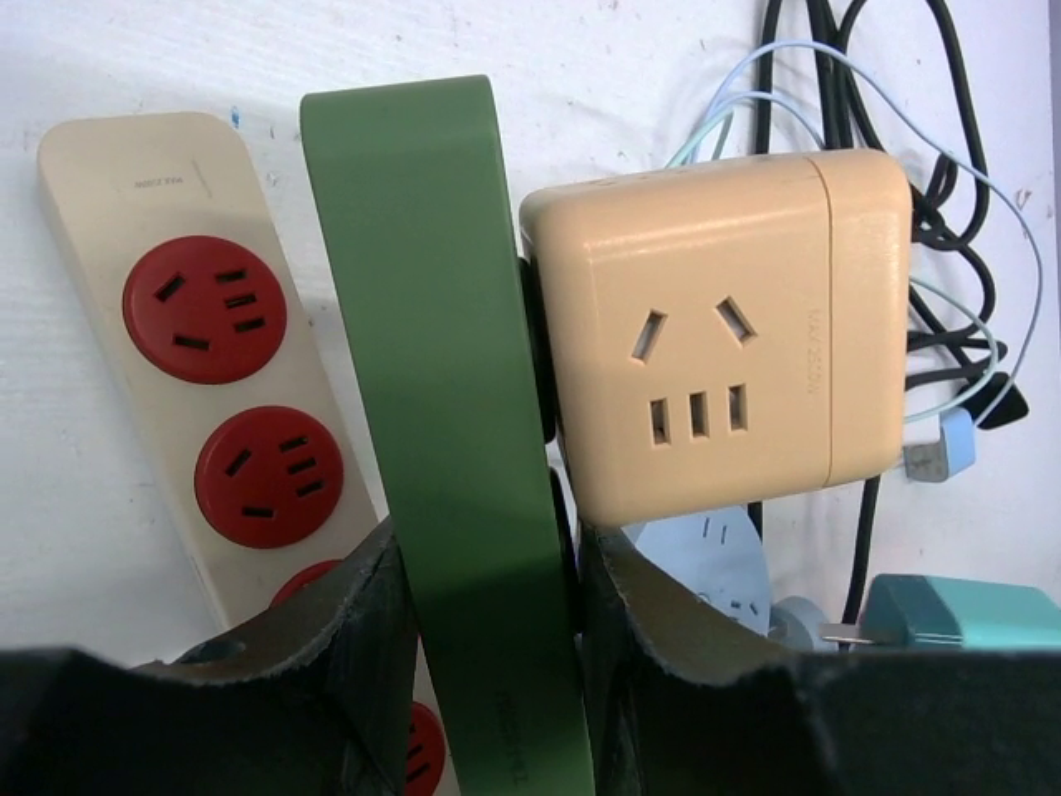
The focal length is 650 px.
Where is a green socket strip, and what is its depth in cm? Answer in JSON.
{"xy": [403, 158], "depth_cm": 8.9}
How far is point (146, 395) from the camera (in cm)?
15.1
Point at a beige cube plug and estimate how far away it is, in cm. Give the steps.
Position in the image: (726, 297)
Edges: (553, 363), (906, 298)
Apparent size = sqrt((906 - 553)^2 + (363 - 298)^2) = 359 px
Actual size ≈ 5.4 cm
Distance from the camera = focal length * actual size / apparent size = 650 * 5.4 / 359 = 9.8 cm
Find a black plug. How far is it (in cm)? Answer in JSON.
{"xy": [1012, 410], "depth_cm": 46.8}
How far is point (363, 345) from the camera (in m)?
0.10
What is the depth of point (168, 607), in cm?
17.6
